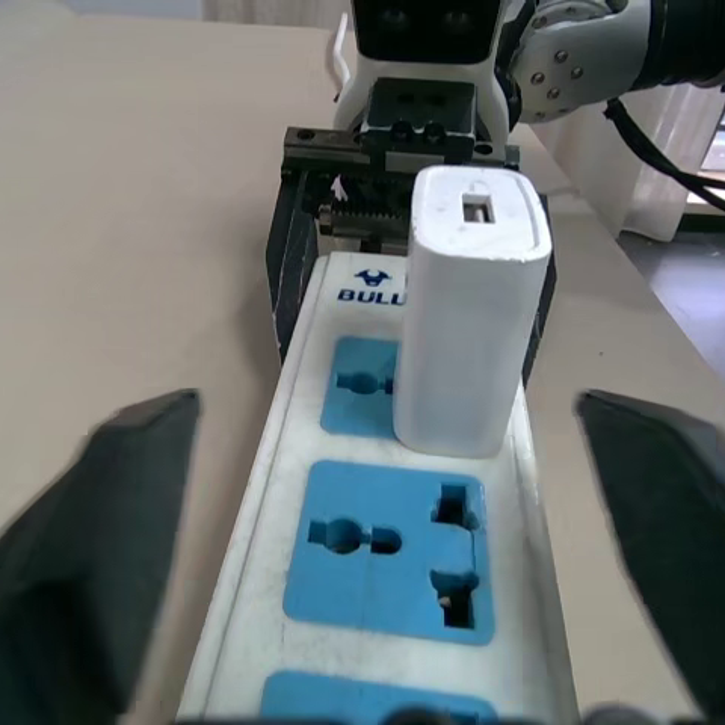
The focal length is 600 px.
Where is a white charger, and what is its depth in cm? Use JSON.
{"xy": [473, 317], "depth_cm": 10.5}
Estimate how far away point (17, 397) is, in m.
0.189
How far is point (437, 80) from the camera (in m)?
0.195
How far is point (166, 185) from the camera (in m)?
0.312
